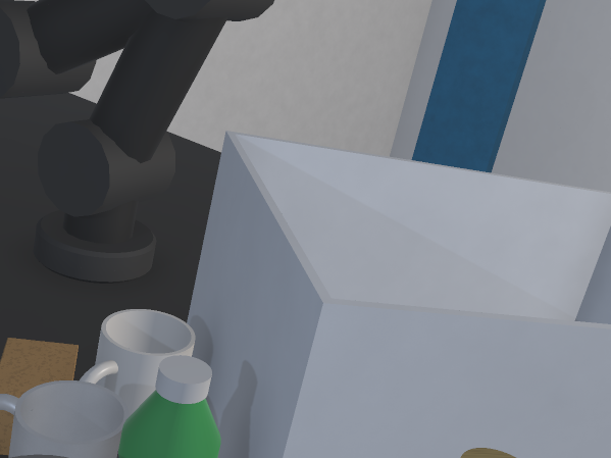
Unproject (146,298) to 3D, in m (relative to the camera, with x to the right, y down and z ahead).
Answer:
(-0.163, 0.071, 0.857)

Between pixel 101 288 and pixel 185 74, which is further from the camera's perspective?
pixel 101 288

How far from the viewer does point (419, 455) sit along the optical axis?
1.547 feet

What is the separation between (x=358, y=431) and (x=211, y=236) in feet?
0.906

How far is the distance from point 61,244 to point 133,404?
0.304 metres

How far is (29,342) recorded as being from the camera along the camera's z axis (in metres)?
0.643

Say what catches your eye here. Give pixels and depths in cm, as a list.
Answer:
- bottle [172, 421]: 46.4 cm
- mug [57, 420]: 53.5 cm

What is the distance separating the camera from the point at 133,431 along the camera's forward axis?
471mm

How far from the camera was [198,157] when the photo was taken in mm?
1350

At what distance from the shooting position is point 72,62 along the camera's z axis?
0.830 m

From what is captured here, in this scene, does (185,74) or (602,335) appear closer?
(602,335)

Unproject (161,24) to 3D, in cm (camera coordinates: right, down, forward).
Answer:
(-13.2, -18.7, 76.6)

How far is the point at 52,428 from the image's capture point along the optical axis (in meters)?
0.536

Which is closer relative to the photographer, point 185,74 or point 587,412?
point 587,412

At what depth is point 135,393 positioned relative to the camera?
592 millimetres

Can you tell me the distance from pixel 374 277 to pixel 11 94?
39.9cm

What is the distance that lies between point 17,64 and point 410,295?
0.433 m

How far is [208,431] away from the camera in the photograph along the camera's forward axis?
0.477 m
